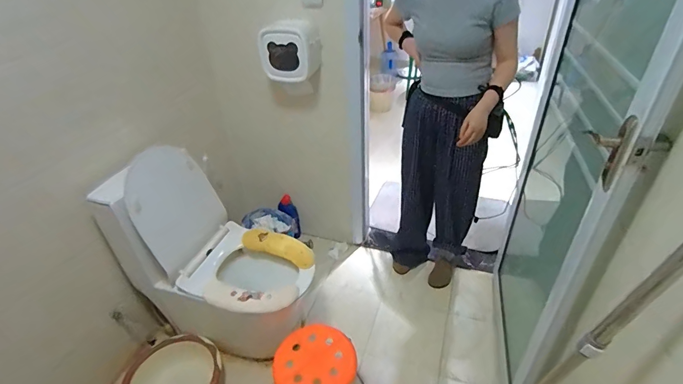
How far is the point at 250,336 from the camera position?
1.535 metres

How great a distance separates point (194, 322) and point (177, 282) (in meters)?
0.316

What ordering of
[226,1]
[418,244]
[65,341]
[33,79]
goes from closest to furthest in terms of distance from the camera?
[33,79] < [65,341] < [226,1] < [418,244]

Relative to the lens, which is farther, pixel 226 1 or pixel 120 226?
pixel 226 1

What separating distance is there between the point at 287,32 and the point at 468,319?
1.372m

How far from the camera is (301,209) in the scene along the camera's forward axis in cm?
196.9

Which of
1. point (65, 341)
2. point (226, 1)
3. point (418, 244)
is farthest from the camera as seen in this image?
point (418, 244)

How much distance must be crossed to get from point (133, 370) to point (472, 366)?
1.279 m

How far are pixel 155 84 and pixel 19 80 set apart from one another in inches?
21.13

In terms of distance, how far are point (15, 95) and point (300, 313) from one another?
1.197 m

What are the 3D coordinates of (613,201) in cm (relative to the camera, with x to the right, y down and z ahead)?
(53.3, 1.8, 72.7)

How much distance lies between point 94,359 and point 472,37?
175.8cm

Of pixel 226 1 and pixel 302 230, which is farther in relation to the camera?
pixel 302 230

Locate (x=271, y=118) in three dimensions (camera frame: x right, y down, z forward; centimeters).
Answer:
(-34.4, -36.1, 181.5)

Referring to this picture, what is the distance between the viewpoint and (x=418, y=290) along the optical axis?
1.782 m

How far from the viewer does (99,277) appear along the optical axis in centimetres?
137.8

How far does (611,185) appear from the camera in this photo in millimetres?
721

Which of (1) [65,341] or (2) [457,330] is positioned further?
(2) [457,330]

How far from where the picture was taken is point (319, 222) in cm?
201.1

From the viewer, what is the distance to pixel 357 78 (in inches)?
66.72

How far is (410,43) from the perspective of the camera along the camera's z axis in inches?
56.20

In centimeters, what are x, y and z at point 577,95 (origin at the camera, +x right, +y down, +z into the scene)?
(83.2, -34.2, 130.8)

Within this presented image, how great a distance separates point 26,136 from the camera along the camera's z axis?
1.057 metres
